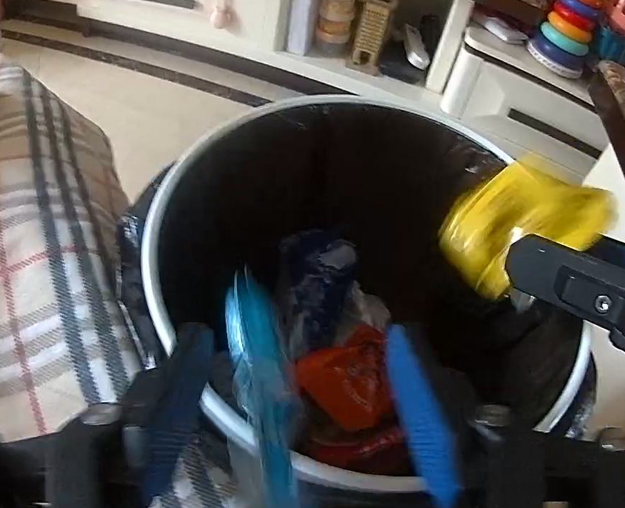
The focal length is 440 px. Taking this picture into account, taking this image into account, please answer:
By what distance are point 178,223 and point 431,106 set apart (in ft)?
3.09

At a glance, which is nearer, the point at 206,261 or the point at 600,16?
the point at 206,261

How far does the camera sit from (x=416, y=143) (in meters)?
0.25

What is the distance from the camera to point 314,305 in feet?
0.90

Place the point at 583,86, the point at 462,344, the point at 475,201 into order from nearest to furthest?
the point at 475,201
the point at 462,344
the point at 583,86

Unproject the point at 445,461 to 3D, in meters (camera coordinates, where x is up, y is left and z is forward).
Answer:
(-0.038, -0.024, 0.072)

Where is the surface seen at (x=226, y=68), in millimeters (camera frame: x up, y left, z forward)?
(508, 234, 1120)

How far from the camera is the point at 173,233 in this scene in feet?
0.58

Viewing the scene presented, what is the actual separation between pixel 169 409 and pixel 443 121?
0.712 ft

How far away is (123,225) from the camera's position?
19.4 centimetres

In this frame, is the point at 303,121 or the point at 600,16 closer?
the point at 303,121

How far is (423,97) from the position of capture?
3.288ft

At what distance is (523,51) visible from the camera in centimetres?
84.7

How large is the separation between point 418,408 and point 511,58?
963 millimetres

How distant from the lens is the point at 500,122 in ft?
3.05

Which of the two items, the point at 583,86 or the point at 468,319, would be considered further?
the point at 583,86

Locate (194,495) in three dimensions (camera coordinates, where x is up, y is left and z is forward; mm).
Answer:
(-82, 39, 129)

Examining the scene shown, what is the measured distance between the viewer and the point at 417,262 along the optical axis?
0.30 meters

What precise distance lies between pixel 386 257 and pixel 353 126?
0.10 m

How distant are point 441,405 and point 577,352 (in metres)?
0.12

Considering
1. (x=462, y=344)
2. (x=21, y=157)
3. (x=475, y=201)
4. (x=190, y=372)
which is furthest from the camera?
(x=462, y=344)

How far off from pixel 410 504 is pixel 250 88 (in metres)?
1.11

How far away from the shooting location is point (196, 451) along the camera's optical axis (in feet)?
0.45
